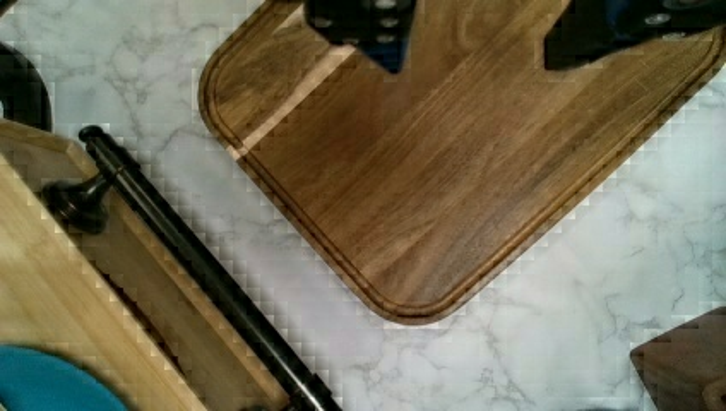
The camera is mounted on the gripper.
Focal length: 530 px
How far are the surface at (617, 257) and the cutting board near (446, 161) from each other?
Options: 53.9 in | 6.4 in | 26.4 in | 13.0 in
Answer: 6.4 in
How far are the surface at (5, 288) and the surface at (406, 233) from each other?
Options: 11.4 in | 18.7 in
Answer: 11.4 in
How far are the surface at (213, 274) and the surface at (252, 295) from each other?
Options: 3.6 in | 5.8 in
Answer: 3.6 in
